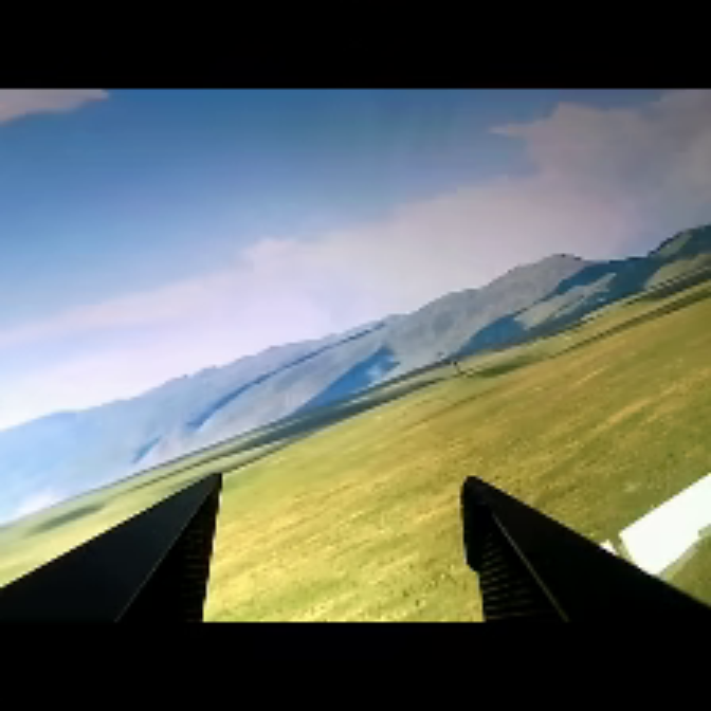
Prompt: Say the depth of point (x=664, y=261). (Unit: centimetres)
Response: 82.9

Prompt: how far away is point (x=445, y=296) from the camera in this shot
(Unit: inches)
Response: 28.3

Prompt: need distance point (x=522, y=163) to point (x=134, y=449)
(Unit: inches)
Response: 20.5

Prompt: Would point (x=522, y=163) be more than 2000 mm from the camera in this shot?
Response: No.

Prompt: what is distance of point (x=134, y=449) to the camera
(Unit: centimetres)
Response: 56.5

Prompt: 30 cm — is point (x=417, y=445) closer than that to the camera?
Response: No.

